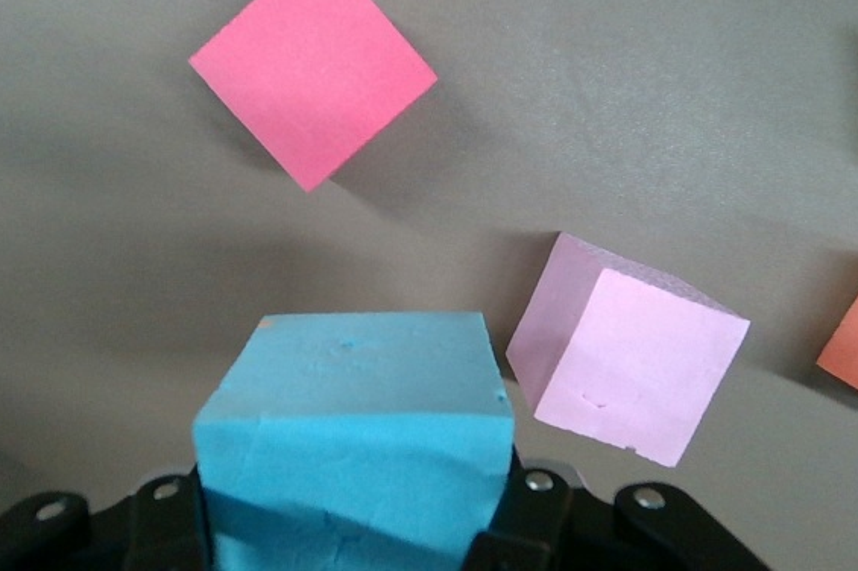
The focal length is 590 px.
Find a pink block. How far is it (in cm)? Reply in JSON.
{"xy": [621, 351], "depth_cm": 21.3}
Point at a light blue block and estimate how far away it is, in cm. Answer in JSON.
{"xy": [354, 433], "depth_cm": 11.2}
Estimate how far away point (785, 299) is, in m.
0.272
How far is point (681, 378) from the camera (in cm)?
21.5
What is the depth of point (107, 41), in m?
0.247
